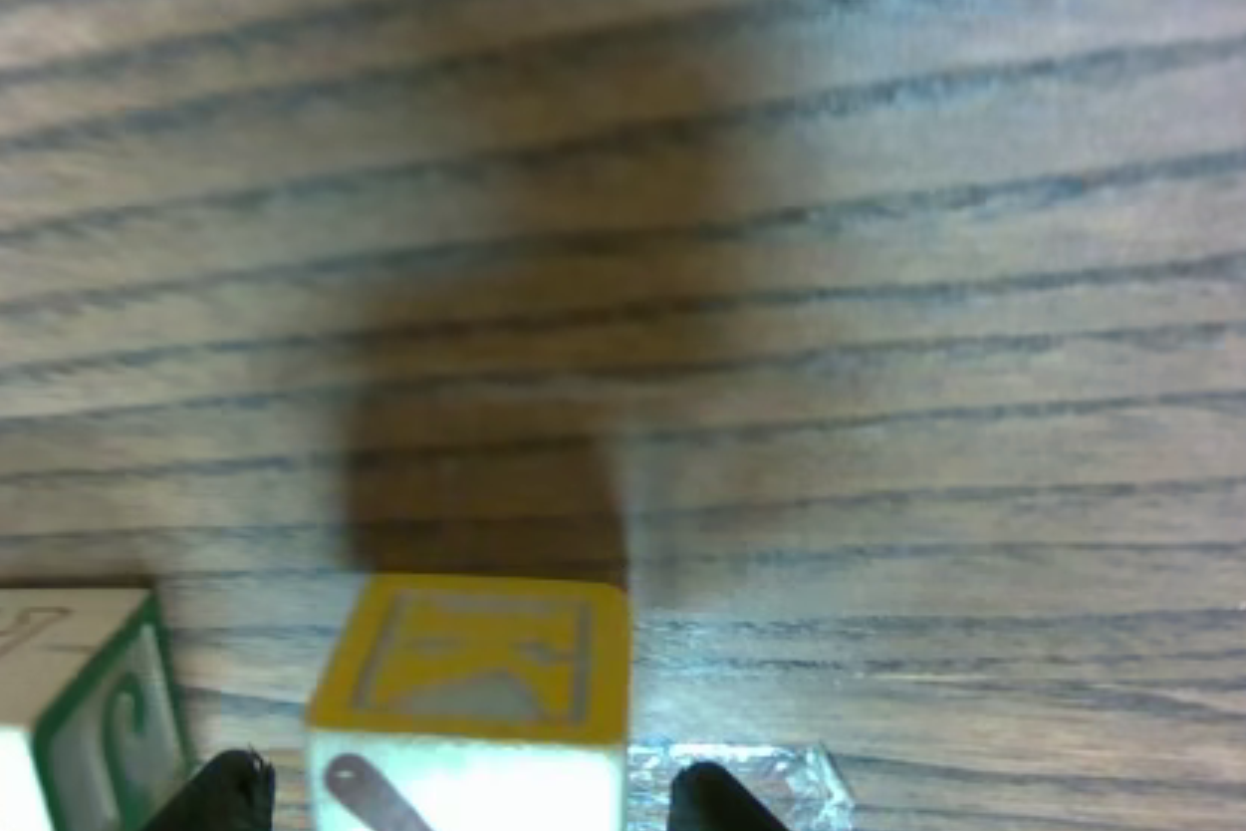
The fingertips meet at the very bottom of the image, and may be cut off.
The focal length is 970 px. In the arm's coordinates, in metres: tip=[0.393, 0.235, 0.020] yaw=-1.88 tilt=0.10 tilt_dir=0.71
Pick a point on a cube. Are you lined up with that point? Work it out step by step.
Cube: pixel (470, 694)
Where the gripper would land: (497, 809)
Offset right in the picture ≈ -0.002 m
Offset up in the picture ≈ 0.011 m
Picture right, in the arm's axes = (cos(yaw), sin(yaw)) = (cos(-1.88), sin(-1.88)) = (-0.304, -0.953)
Picture up, in the arm's axes = (-sin(yaw), cos(yaw)) = (0.953, -0.304)
Move = offset right × picture right + offset up × picture up = -0.002 × (-0.304, -0.953) + 0.011 × (0.953, -0.304) = (0.011, -0.001) m
Goal = tip + move = (0.393, 0.235) + (0.011, -0.001) = (0.404, 0.234) m
Distance to move = √(0.011² + (-0.001)²) = 0.011 m
Lined up (within 0.02 m)? 0.011 < 0.02, so yes
